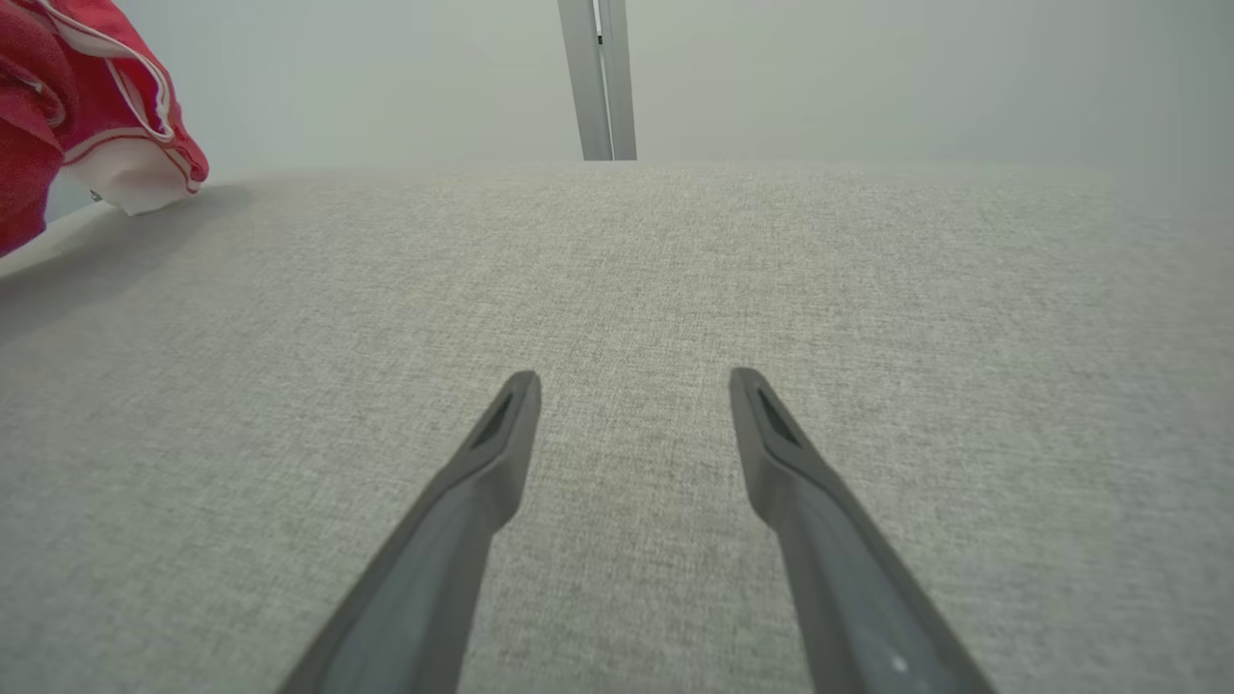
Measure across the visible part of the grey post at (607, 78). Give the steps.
Real size ≈ 7.4 cm
Edge pixels: (570, 82), (630, 77)
Size in the image = √((630 - 570)² + (82 - 77)²) = 60 px
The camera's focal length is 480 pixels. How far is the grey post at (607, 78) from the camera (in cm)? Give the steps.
Depth = focal length · real size / size in the image = 480 · 7.4 / 60 = 59.2 cm
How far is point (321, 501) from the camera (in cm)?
12.8
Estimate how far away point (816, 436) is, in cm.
12.6
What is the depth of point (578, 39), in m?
0.541
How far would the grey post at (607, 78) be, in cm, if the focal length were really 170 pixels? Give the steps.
Depth = focal length · real size / size in the image = 170 · 7.4 / 60 = 21.0 cm
